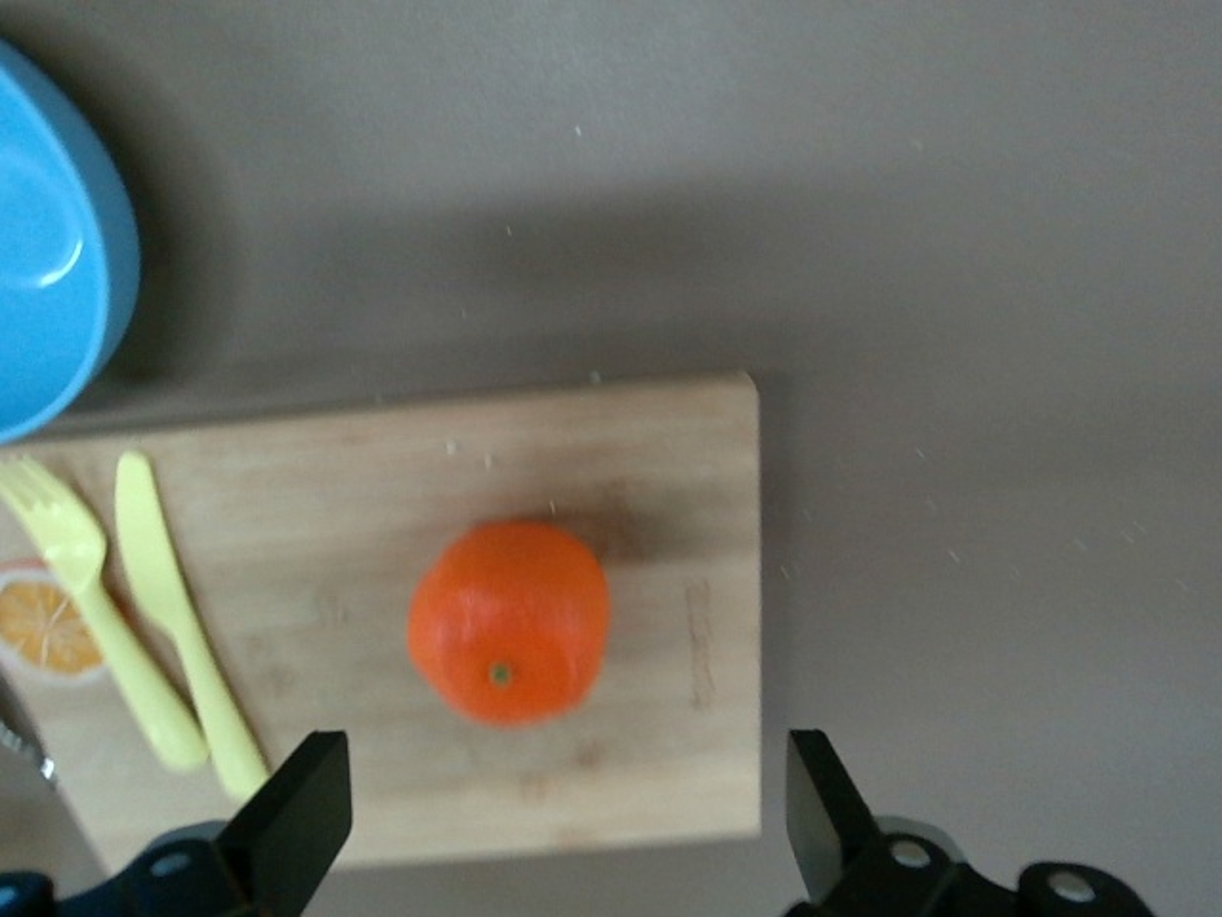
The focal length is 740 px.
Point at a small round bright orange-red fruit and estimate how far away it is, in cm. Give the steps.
Pixel: (510, 619)
Endpoints: (508, 520), (508, 725)
Apparent size = 725 - 520 = 205 px
True size ≈ 7.4 cm
Distance = focal length × true size / apparent size = 740 × 7.4 / 205 = 26.7 cm
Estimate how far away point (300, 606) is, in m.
0.305
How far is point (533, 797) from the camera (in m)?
0.355
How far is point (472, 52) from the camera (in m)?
0.237
